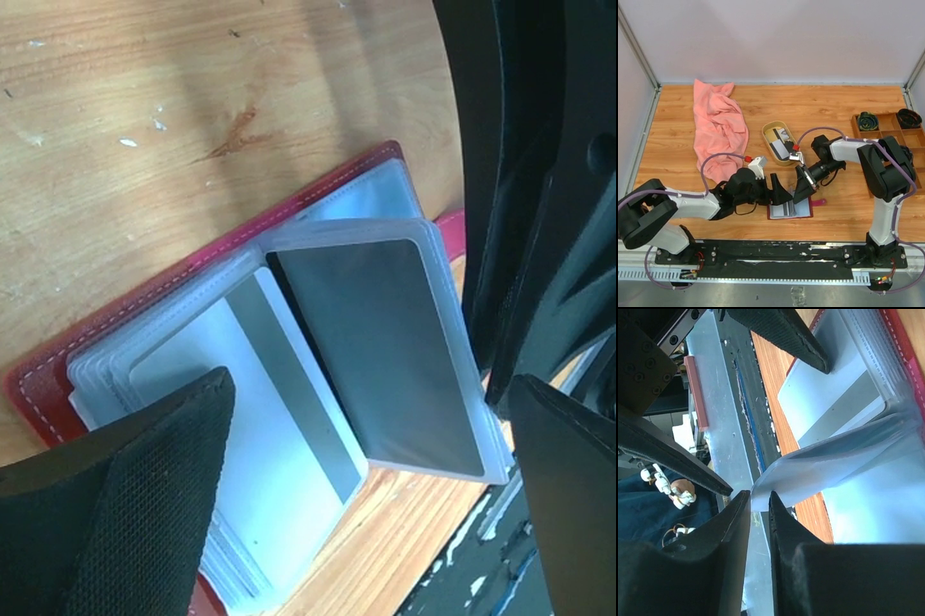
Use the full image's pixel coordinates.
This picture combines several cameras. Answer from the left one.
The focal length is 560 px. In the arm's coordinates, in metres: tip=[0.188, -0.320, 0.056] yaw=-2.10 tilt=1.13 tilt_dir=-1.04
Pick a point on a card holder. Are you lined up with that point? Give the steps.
Card holder: pixel (37, 383)
Spot straight below the gripper: (292, 375)
Offset right in the image ≈ -0.068 m
Offset up in the image ≈ 0.000 m
Image right, in the arm's axes = (cos(yaw), sin(yaw)) = (cos(-2.10), sin(-2.10)) = (-0.505, -0.863)
Image up, in the arm's axes = (-sin(yaw), cos(yaw)) = (0.863, -0.505)
Move = offset right × image right + offset up × image up = -0.068 × (-0.505, -0.863) + 0.000 × (0.863, -0.505) = (0.034, 0.059) m
Target = tip + move = (0.188, -0.320) + (0.034, 0.059) = (0.222, -0.261) m
Length of the move = √(0.034² + 0.059²) = 0.068 m
Lined up (within 0.02 m)? 0.068 ≥ 0.02, so no
